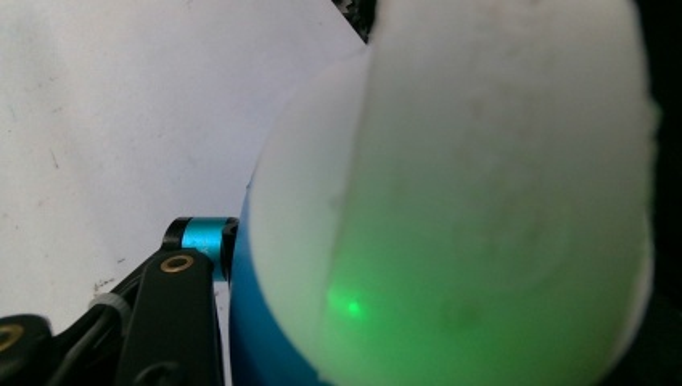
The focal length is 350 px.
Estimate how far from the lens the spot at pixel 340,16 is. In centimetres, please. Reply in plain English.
The camera sees the spot at pixel 340,16 at a depth of 28.0 cm.
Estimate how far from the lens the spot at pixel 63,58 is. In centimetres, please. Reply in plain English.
The camera sees the spot at pixel 63,58 at a depth of 26.3 cm.
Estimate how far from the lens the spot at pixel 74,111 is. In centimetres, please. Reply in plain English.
The camera sees the spot at pixel 74,111 at a depth of 25.1 cm.
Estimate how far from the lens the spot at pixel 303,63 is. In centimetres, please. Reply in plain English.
The camera sees the spot at pixel 303,63 at a depth of 26.7 cm.
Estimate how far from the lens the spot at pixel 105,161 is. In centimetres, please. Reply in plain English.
The camera sees the spot at pixel 105,161 at a depth of 24.0 cm.
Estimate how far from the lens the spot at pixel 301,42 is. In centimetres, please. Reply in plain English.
The camera sees the spot at pixel 301,42 at a depth of 27.2 cm.
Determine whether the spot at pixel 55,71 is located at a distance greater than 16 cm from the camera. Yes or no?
yes
